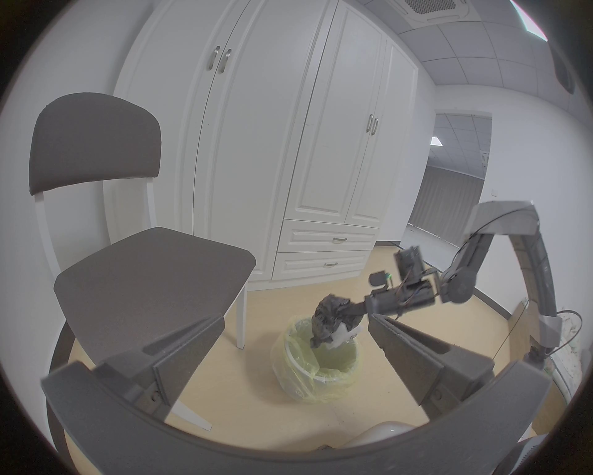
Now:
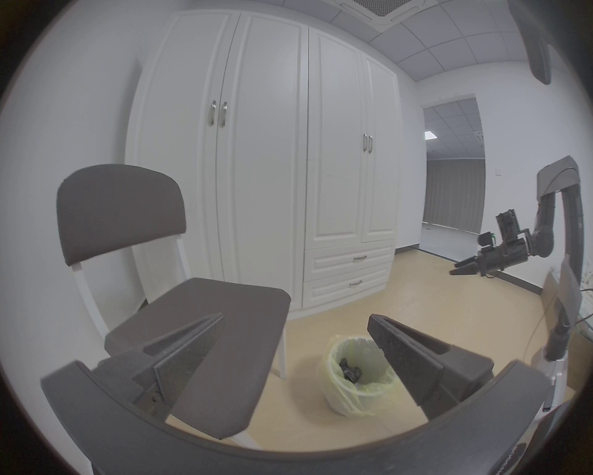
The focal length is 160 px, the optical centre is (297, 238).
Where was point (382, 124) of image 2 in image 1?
[392, 111]
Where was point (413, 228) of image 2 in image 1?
[398, 225]
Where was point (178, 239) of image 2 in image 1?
[148, 182]
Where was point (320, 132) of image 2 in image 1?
[324, 100]
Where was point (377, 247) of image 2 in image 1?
[359, 233]
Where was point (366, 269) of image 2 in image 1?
[343, 252]
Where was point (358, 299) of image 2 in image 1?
[329, 281]
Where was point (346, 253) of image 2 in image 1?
[326, 231]
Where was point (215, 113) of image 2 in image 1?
[215, 59]
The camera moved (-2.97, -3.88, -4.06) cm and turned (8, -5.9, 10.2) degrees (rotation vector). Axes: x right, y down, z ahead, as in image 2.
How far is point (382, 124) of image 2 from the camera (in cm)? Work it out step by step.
Same point in image 1: (392, 111)
Lens distortion: too large to triangulate
Estimated depth ~ 83.6 cm
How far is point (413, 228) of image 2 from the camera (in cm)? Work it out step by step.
Same point in image 1: (398, 225)
Lens distortion: too large to triangulate
Estimated depth ~ 217.6 cm
